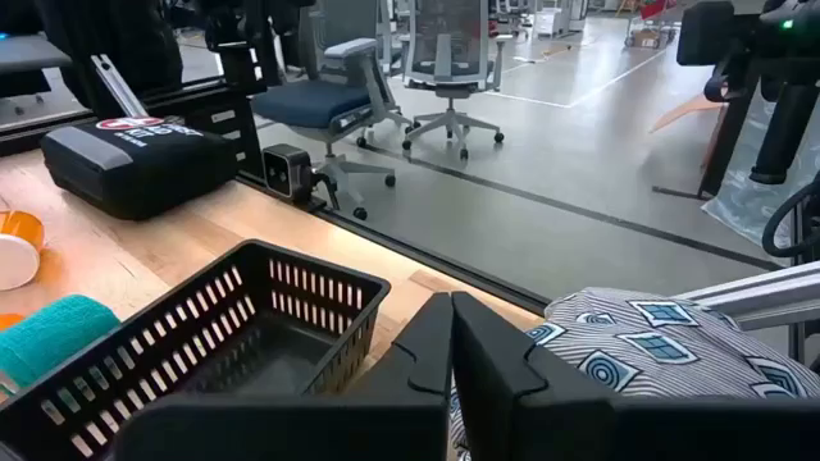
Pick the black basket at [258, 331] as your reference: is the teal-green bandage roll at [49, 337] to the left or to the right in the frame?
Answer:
left
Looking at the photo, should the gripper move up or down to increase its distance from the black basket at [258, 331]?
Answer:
up
